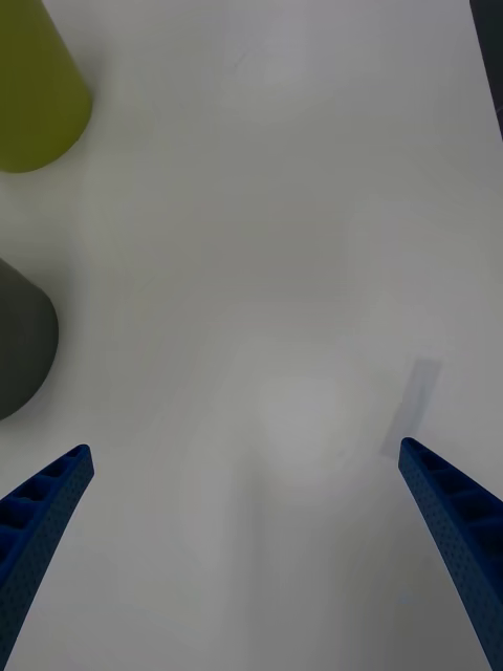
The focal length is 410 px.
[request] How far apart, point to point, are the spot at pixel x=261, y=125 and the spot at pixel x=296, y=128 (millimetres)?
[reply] Around 38 mm.
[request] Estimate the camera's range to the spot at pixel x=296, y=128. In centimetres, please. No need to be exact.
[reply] Around 43 cm.
